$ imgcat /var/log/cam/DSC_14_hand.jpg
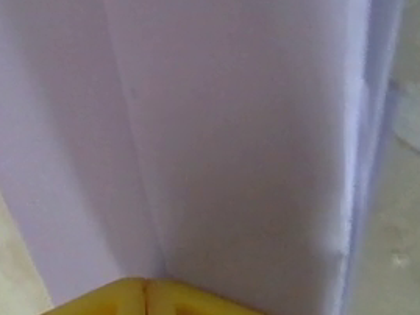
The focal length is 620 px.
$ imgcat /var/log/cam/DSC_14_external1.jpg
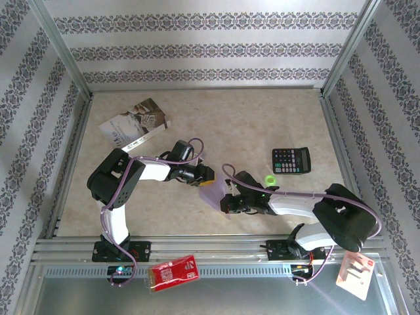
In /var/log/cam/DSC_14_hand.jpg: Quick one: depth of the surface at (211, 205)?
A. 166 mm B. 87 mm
B.
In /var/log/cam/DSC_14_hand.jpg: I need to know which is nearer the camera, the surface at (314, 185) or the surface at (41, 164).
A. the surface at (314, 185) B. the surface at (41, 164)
A.
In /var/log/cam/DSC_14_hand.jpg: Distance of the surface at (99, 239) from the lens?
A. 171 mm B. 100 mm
B.
